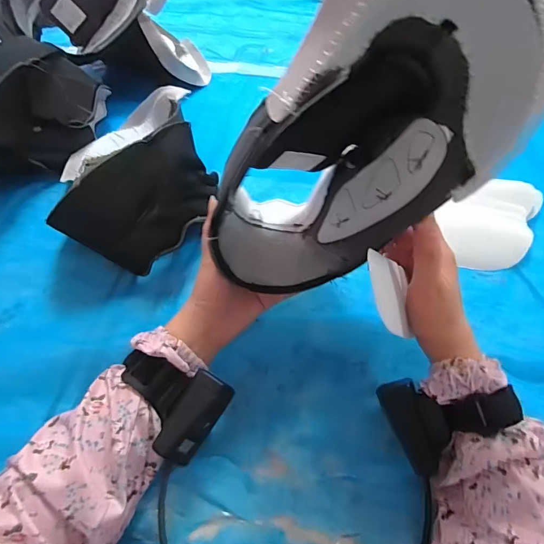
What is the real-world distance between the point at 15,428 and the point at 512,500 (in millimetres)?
407

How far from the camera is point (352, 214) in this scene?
352 mm

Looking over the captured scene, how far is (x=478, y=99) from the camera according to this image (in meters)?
0.246

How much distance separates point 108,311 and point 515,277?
466 mm

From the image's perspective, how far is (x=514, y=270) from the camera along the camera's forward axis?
0.472m

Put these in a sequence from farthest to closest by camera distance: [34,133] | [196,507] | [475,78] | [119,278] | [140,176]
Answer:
[34,133]
[119,278]
[140,176]
[196,507]
[475,78]

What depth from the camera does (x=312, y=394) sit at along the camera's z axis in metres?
0.390

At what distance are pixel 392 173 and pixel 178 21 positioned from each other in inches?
30.08

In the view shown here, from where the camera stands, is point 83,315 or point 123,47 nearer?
point 83,315

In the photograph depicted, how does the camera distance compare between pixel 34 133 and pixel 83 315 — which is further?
pixel 34 133

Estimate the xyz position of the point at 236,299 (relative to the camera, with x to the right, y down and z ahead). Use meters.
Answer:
(-0.033, 0.025, 0.370)

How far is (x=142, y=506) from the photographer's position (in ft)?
1.081

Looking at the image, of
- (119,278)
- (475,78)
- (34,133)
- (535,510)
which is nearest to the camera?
(475,78)

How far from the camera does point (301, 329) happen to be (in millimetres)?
418

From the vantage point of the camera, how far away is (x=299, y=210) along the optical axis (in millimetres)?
417

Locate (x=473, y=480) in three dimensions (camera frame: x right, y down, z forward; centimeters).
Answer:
(15.0, 15.4, 30.7)

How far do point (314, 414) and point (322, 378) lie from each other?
35mm

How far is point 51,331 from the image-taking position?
41.8 cm

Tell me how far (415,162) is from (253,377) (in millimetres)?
244

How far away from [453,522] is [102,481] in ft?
0.849

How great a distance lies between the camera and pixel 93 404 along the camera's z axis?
1.055ft

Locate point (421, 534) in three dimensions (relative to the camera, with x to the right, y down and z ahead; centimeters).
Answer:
(11.4, 20.0, 31.8)

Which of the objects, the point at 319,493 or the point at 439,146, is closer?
the point at 439,146
